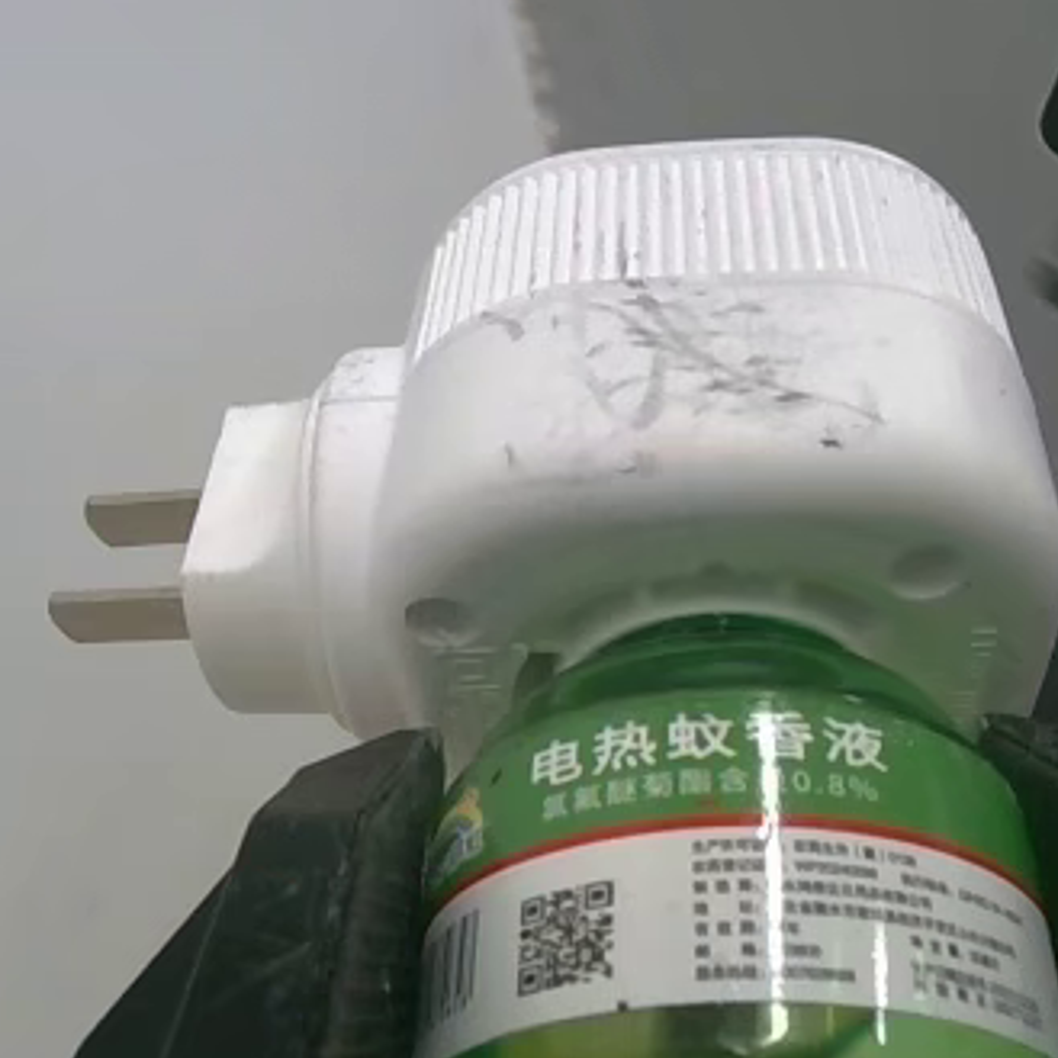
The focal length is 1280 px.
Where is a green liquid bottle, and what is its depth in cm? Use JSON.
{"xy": [744, 1027], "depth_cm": 6.3}
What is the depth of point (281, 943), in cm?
6.8
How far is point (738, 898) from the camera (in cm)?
6.7
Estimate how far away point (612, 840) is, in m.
0.07
